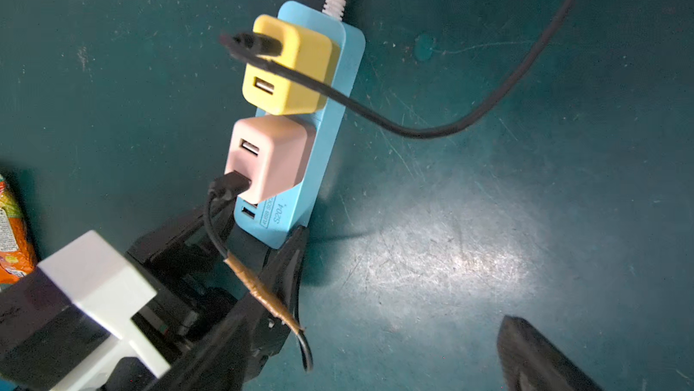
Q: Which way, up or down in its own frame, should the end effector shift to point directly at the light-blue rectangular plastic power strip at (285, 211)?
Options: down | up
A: down
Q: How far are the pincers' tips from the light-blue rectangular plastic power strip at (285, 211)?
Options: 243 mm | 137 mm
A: 137 mm
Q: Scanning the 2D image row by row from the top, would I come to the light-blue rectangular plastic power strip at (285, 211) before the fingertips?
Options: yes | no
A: yes
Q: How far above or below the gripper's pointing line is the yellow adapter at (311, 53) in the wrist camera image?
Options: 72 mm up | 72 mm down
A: 72 mm up
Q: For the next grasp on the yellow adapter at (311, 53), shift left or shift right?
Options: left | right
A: left
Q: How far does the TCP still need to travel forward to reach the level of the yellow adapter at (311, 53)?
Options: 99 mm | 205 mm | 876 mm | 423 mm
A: 99 mm
